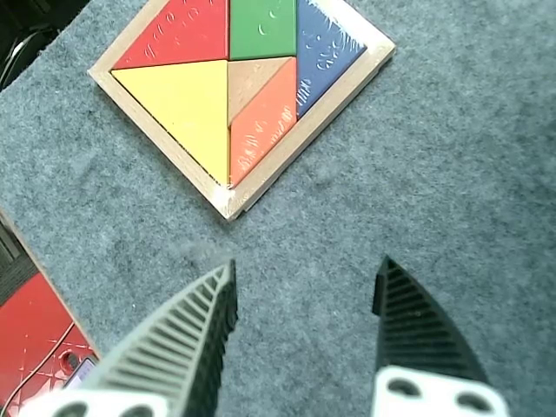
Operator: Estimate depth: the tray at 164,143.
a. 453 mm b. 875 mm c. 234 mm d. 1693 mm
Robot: c
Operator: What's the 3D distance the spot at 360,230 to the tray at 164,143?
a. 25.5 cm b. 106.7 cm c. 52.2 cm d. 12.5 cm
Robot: d
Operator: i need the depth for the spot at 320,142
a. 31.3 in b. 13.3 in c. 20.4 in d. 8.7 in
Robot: d
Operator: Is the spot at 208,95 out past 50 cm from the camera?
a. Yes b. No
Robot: b
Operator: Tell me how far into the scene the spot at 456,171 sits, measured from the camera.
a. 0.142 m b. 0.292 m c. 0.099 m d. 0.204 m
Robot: d
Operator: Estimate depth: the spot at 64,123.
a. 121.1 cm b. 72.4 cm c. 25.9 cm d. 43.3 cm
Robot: c
